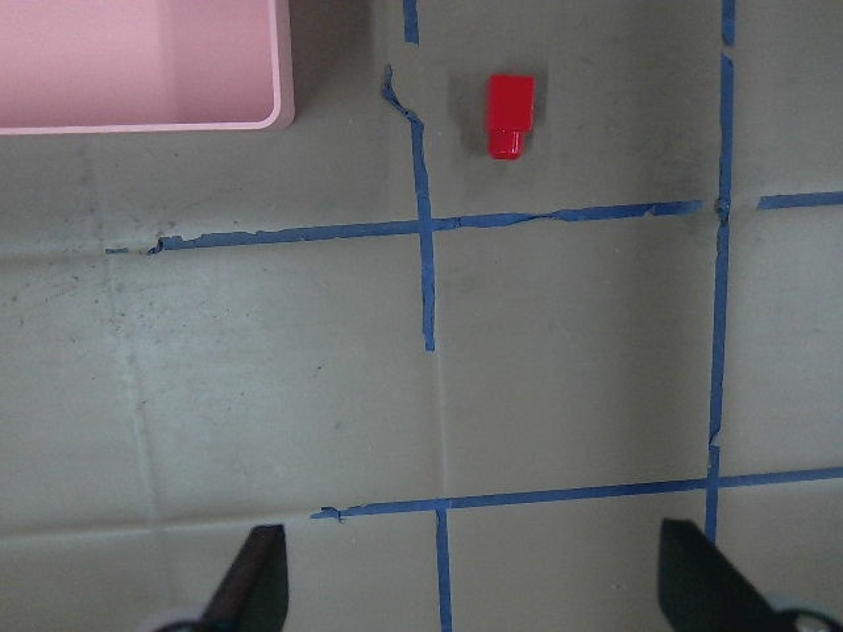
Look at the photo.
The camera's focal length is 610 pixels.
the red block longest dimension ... 5.9 centimeters
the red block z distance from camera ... 43.6 centimeters
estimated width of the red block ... 3.3 centimeters
